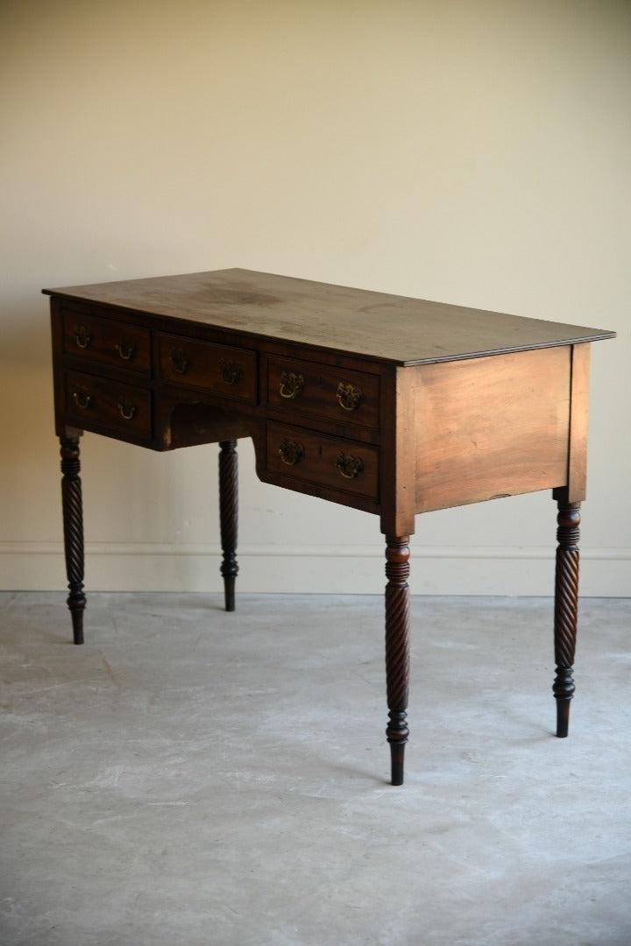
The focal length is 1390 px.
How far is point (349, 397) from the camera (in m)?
2.992
